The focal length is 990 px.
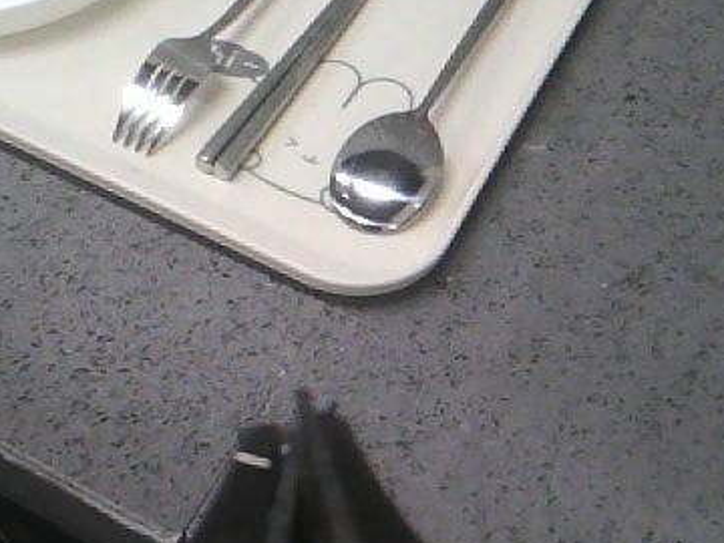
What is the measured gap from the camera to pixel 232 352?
1.002ft

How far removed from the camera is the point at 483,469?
11.46 inches

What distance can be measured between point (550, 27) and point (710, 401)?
0.170 metres

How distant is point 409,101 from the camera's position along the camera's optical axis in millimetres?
376

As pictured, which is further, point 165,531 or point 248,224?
point 248,224

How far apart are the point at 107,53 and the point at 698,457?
252 mm

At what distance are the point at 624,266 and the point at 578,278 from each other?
1.7cm

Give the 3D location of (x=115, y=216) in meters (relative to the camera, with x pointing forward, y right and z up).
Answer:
(0.333, -0.084, 0.019)

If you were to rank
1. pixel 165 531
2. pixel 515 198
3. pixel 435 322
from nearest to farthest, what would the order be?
pixel 165 531
pixel 435 322
pixel 515 198

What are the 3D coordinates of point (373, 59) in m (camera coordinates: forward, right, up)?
(0.388, 0.004, 0.084)

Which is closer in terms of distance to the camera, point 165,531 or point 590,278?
point 165,531

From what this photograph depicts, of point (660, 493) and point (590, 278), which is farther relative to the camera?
point (590, 278)

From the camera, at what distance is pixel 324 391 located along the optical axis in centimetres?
30.1

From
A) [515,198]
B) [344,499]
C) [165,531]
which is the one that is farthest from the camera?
[515,198]

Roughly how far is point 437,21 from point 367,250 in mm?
124

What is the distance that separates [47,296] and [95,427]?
1.98 inches

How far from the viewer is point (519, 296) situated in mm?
328

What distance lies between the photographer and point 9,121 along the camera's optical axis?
0.349m

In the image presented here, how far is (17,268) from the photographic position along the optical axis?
0.316 m

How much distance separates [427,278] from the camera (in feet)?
1.082

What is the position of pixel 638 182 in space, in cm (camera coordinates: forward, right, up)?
(36.3, 9.8, 3.2)

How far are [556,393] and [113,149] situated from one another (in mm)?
173

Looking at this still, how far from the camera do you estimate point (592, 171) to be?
36.4 cm
